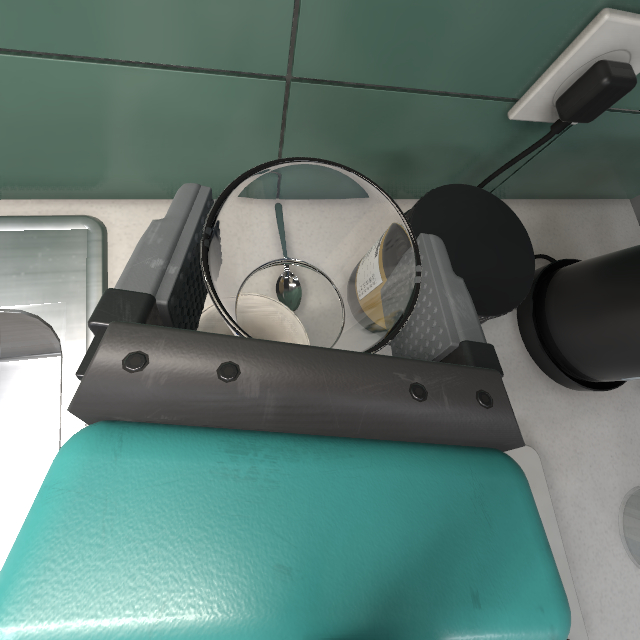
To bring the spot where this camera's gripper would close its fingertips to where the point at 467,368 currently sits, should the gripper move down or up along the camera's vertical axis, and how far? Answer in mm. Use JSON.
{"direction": "down", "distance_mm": 43}

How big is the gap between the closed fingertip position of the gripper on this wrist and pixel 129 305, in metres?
0.08

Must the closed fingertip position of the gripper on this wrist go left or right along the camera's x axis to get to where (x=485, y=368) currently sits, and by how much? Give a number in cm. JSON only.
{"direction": "right", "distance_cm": 4.7}

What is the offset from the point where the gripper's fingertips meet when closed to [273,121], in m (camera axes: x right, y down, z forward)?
(-0.037, -0.139, 0.128)

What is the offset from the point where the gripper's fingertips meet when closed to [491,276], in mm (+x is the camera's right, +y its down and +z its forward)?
(135, -3, 103)

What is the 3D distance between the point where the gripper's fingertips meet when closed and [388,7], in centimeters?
18.1

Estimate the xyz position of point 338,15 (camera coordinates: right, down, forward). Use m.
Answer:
(0.012, -0.190, 0.187)

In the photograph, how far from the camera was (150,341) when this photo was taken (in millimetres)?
62

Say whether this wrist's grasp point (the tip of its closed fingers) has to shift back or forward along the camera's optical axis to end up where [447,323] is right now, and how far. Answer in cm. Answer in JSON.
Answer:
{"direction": "back", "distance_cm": 3.3}

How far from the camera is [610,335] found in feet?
1.03

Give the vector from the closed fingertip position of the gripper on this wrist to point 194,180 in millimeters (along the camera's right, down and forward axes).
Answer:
(-127, -114, 184)

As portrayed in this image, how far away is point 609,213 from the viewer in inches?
19.26

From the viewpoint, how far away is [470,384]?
7.5 centimetres

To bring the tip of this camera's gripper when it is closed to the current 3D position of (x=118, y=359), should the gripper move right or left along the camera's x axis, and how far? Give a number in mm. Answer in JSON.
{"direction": "left", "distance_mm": 36}

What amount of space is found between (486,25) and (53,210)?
1.354 ft

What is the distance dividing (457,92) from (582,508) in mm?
479

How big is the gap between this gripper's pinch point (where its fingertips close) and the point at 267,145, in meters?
0.21

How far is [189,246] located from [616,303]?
15.93 inches

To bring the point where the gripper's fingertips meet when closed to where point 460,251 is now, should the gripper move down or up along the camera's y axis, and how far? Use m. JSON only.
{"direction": "up", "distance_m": 0.022}

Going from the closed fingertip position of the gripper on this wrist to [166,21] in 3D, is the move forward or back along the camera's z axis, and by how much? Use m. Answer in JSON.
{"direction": "forward", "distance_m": 0.050}
